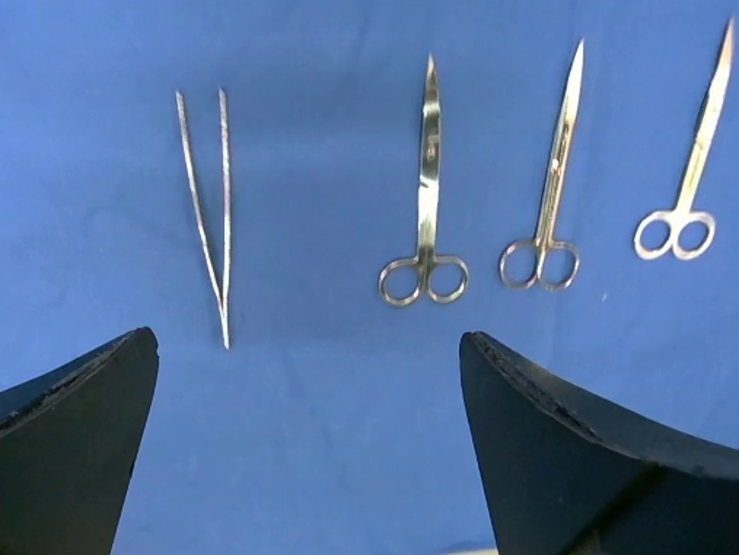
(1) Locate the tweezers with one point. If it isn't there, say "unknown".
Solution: [228, 211]
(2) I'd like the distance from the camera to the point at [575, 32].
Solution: 303 mm
